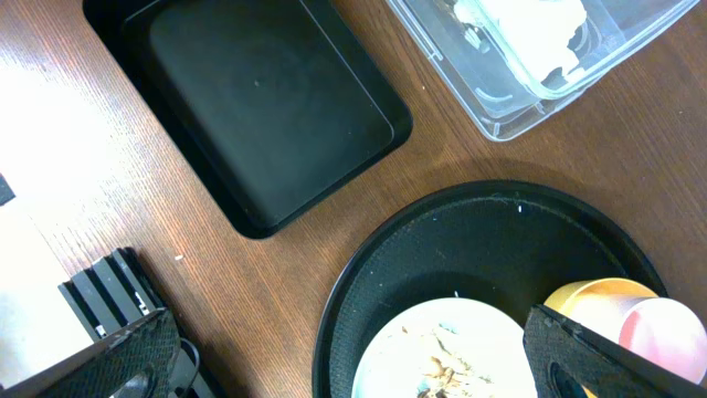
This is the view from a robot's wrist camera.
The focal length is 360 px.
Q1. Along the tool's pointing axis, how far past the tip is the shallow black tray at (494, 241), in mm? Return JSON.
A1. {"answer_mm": 239}

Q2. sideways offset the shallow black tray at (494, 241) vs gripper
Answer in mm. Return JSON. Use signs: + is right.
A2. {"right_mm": 143}

